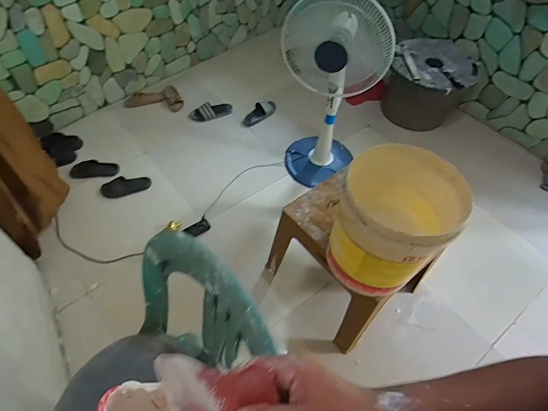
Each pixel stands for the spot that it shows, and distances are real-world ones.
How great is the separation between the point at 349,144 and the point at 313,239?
1398mm

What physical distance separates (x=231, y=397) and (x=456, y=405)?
0.198m

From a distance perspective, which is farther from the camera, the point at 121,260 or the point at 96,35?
the point at 96,35

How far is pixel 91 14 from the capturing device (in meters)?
1.825

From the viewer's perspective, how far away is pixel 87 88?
208.9 cm

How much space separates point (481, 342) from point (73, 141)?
230.2 centimetres

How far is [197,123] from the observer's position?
7.286 ft

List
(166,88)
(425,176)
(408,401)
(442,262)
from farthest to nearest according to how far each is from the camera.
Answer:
(166,88), (442,262), (425,176), (408,401)

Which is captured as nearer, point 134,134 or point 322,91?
point 322,91

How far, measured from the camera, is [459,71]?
224.0 cm

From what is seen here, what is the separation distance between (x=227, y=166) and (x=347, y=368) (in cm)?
120.4

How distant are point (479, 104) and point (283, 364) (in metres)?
2.603

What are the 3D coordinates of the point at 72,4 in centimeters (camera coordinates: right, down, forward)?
(-99.7, -99.4, 173.2)

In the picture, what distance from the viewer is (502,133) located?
8.058 ft

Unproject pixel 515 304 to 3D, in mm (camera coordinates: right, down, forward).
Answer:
(1095, 451, 1740)

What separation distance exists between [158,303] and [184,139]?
1423mm

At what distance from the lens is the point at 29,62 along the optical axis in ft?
5.792

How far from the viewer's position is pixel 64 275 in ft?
5.277

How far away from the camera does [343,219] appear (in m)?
0.981

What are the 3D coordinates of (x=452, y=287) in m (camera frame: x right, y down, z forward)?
(0.824, 0.381, 1.748)

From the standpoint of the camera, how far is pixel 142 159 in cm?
201.6

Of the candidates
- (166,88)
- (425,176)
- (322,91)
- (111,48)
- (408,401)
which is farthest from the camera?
(166,88)

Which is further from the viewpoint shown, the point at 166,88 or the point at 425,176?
the point at 166,88
